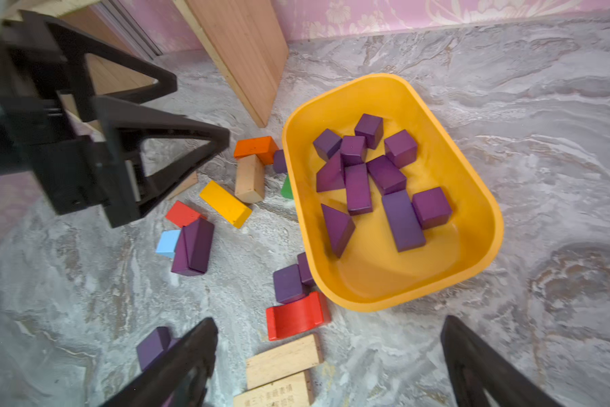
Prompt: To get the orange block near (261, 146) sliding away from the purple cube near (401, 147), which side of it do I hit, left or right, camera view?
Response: Right

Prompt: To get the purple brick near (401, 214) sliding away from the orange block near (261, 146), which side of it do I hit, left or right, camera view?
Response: Left

